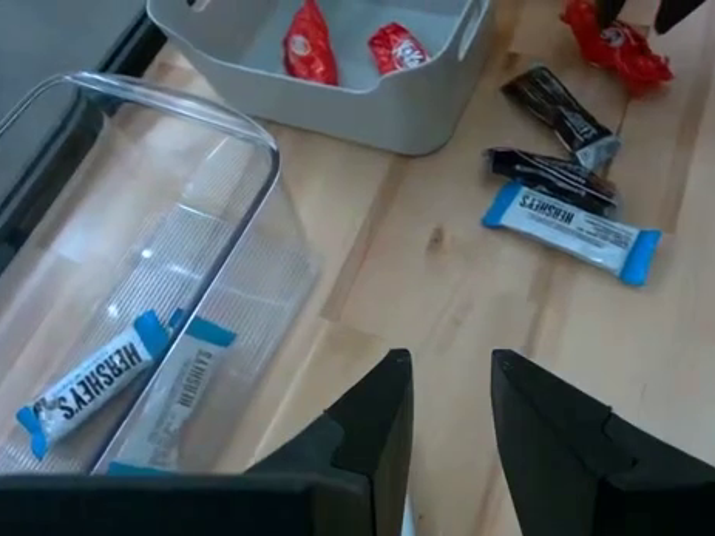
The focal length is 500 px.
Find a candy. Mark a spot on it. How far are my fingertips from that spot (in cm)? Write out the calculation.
Where the fingertips would meet: pixel (453, 370), depth ≈ 11.0 cm
Candy: pixel (610, 244), depth ≈ 27.2 cm
Forward = object depth - fingertip depth = 27.2 - 11.0 = 16.2 cm
Right of the fingertips ≈ 10.1 cm
Down from the fingertips ≈ -4.0 cm
Total distance = sqrt(forward^2 + right^2 + down^2) = sqrt(16.2^2 + 10.1^2 + (-4.0)^2) = 19.5 cm
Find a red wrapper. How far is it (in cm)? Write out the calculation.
Pixel: (397, 48)
Opposite edges: (375, 57), (416, 39)
Size in pixels = sqrt((416 - 375)^2 + (57 - 39)^2) = 45 px
Actual size ≈ 3.0 cm
Distance from the camera = focal length * actual size / size in pixels = 500 * 3.0 / 45 = 33.3 cm
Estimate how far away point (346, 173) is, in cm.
32.9
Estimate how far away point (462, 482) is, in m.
0.246
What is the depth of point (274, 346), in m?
0.288
